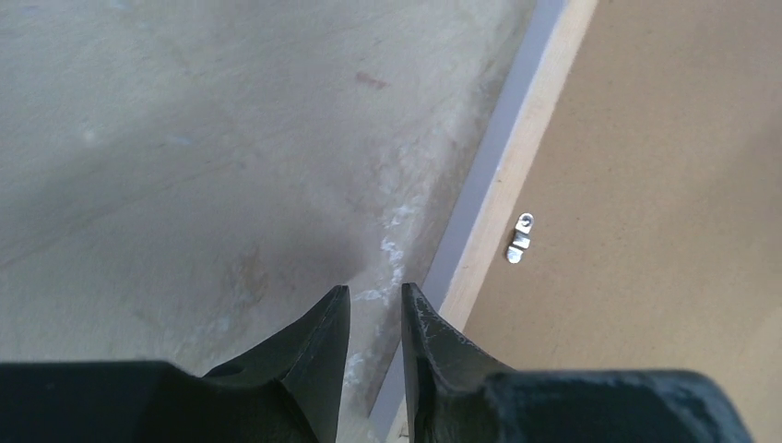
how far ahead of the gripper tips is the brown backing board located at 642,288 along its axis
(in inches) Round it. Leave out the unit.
2

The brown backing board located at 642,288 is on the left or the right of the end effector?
right

